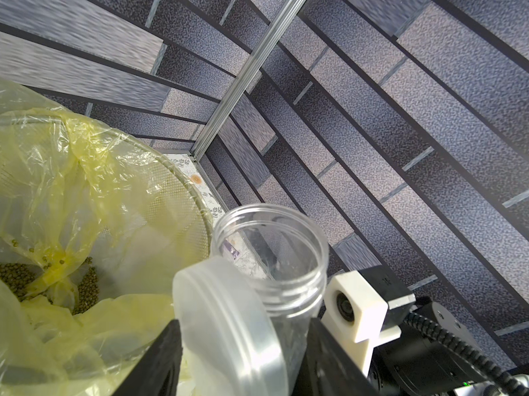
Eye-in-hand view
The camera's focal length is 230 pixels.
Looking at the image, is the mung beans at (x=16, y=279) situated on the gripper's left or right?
Left.
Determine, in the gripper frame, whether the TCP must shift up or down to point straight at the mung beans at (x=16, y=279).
Down.
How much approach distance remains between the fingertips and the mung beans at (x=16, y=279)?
Approx. 14.4 cm.
